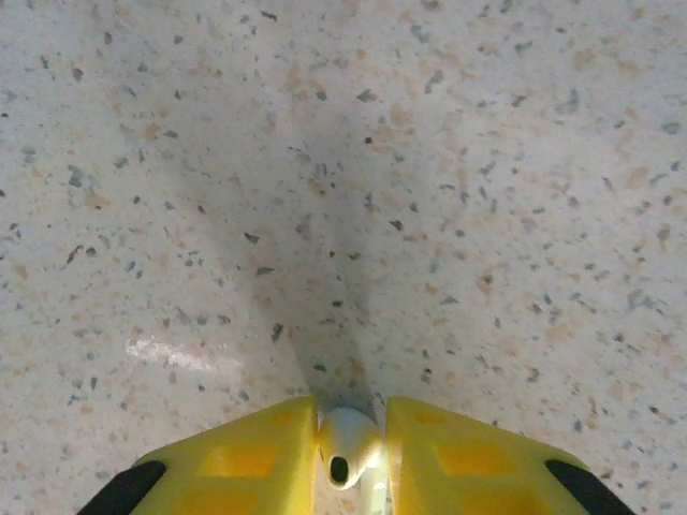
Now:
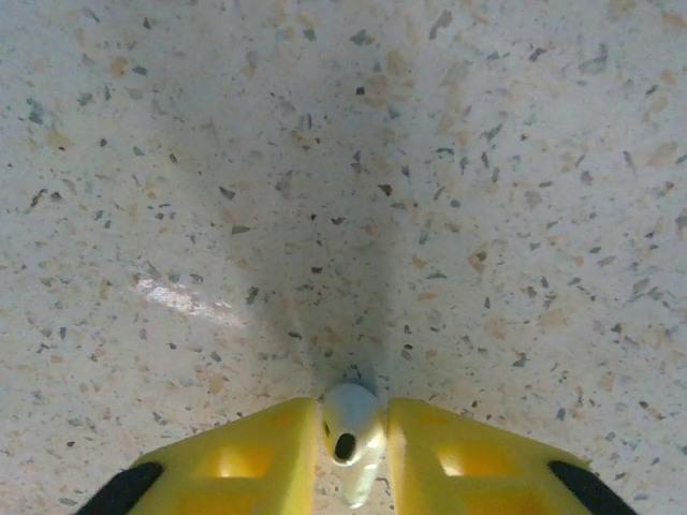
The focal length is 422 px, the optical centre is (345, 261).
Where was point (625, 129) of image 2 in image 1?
[601, 158]
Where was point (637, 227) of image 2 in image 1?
[624, 243]
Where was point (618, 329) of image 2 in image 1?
[620, 339]
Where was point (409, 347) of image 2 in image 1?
[428, 371]
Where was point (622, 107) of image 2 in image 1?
[596, 140]
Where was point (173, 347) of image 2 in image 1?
[202, 389]
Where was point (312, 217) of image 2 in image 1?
[331, 254]
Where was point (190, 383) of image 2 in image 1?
[219, 424]
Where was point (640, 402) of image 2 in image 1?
[650, 408]
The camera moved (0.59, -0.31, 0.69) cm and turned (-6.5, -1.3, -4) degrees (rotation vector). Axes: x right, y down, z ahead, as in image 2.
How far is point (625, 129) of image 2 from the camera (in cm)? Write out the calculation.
Same point in image 1: (601, 158)
Lens distortion: small
With the camera's turn undone = (601, 158) rotated by (6.5, 1.3, 4) degrees = (632, 123)
Shift in x = 632 - 625 = 7 px, too small to triangulate
Estimated depth ≈ 7.4 cm
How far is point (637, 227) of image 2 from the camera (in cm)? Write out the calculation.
Same point in image 1: (624, 243)
Lens distortion: small
With the camera's turn undone = (624, 243) rotated by (6.5, 1.3, 4) degrees = (643, 214)
Shift in y = 214 - 227 = -13 px
Pixels from centre = 214 - 261 = -47 px
Depth = (focal length · move down - pixels from centre · move ahead) / shift = (422 · (-0.31) - (-47) · 0.69) / (-13) = (-130.82 - (-32.43)) / (-13) = -98.39 / (-13) = 7.6 cm
